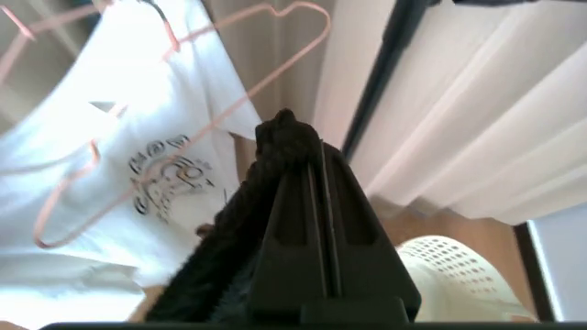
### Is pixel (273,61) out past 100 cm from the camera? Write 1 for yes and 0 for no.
0

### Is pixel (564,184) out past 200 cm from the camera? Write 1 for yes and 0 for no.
0

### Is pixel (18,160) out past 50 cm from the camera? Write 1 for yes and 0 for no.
0

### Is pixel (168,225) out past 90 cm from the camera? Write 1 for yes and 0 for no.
0

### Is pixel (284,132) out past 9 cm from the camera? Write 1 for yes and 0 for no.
1

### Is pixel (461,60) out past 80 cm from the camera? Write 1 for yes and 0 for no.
0

